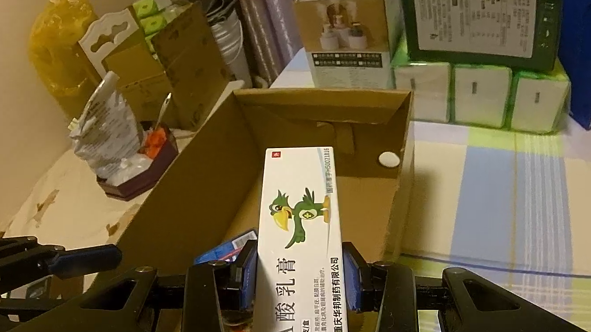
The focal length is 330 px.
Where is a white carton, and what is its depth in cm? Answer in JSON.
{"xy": [301, 303], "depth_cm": 11.8}
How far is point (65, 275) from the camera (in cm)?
16.7
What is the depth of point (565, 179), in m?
0.319
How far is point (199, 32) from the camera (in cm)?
120.1
